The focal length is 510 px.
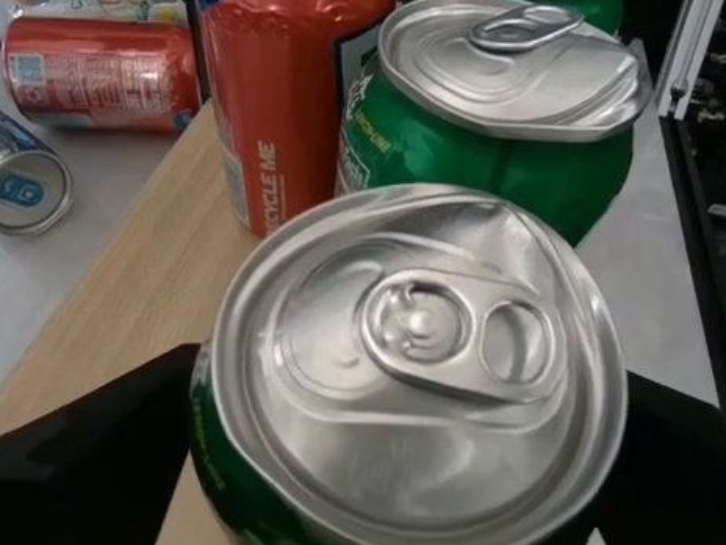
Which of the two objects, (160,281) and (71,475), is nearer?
(71,475)

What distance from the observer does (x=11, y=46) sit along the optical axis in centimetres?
27.7

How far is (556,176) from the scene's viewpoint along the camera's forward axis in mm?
100

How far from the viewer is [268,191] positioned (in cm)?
19.6

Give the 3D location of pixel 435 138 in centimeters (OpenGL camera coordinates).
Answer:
(1.4, 2.6, -10.0)

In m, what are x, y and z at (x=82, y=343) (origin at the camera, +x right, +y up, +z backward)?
(-0.105, -0.027, -0.181)

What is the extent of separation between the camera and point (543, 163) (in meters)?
0.099

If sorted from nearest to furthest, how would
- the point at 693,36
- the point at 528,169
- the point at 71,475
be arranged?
the point at 71,475, the point at 528,169, the point at 693,36

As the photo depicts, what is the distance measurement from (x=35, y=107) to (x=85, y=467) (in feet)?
1.018

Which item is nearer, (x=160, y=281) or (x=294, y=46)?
(x=294, y=46)

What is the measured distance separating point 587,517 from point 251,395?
0.047 m

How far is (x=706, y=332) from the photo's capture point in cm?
28.0

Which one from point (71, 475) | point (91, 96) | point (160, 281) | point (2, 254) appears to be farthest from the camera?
point (91, 96)

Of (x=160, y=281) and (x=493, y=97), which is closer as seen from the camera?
(x=493, y=97)

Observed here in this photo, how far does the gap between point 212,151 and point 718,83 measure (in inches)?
18.05

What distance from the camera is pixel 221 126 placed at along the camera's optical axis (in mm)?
185

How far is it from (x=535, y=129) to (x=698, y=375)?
0.754 feet

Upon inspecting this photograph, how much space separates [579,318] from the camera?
0.075 metres

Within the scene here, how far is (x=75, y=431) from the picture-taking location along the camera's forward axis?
63 mm

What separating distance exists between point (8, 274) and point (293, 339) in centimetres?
25.4

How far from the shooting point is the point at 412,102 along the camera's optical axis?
10.1 centimetres

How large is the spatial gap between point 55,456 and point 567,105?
0.101 meters

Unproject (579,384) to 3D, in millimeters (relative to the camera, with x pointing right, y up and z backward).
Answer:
(29, -15, -71)
